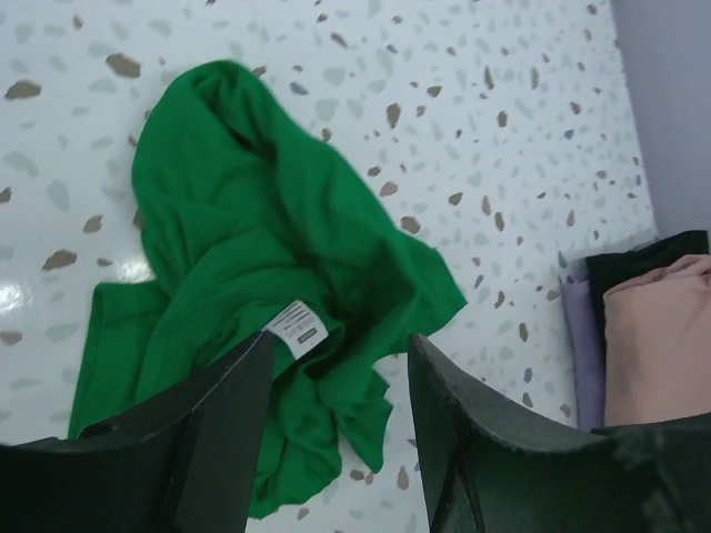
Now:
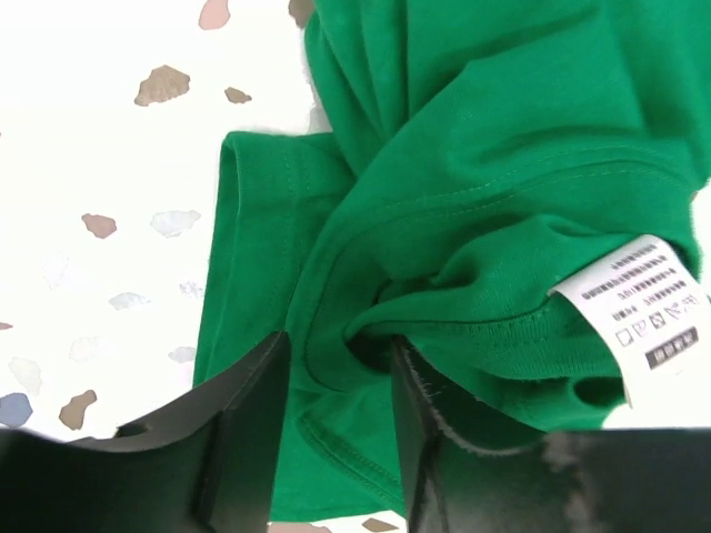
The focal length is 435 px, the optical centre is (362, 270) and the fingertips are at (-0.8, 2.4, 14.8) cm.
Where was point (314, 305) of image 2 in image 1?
[158, 368]
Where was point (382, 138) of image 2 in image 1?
[181, 278]
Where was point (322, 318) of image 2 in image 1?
[164, 374]
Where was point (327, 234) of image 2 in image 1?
[160, 328]
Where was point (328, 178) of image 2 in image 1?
[153, 301]
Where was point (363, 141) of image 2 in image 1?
[172, 281]
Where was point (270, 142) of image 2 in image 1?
[122, 286]
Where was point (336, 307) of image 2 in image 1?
[171, 366]
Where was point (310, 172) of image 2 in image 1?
[143, 299]
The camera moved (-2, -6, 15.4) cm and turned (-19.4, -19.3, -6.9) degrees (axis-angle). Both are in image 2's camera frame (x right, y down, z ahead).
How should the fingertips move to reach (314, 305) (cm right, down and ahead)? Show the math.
Match in image 1: (158, 368)
Lens distortion: small
With the camera's turn undone = (158, 368) rotated by (19.4, 19.3, 6.9) degrees = (319, 201)
Parallax in y = 201 − 305 = -104 px
Pixels from centre = 201 − 270 = -69 px
Depth = (focal length × move down − pixels from centre × move ahead) ÷ parallax = (435 × (-6) − (-69) × 15.4) ÷ (-104) = (-2610 − (-1062.6)) ÷ (-104) = -1547.4 ÷ (-104) = 14.9 cm
Right of the camera = (x − centre x) × depth ÷ focal length = (314 − 362) × 14.9 ÷ 435 = -1.6 cm
Down from the camera = (y − centre y) × depth ÷ focal length = (305 − 270) × 14.9 ÷ 435 = 1.2 cm
From the fingertips = (right, down, depth) − fingertips = (-1.6, 1.2, 14.9) − (-0.8, 2.4, 14.8) = (-0.8, -1.2, 0.1) cm
Is that point where the fingertips would close? maybe
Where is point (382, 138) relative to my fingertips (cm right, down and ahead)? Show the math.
Match in image 1: (181, 278)
Lens distortion: too large to triangulate
Depth by eye ≈ 12.9 cm
Right of the camera = (x − centre x) × depth ÷ focal length = (382 − 362) × 12.9 ÷ 435 = 0.6 cm
Down from the camera = (y − centre y) × depth ÷ focal length = (138 − 270) × 12.9 ÷ 435 = -3.9 cm
From the fingertips = (right, down, depth) − fingertips = (0.6, -3.9, 12.9) − (-0.8, 2.4, 14.8) = (1.4, -6.3, -1.9) cm
Is that point where the fingertips would close? no
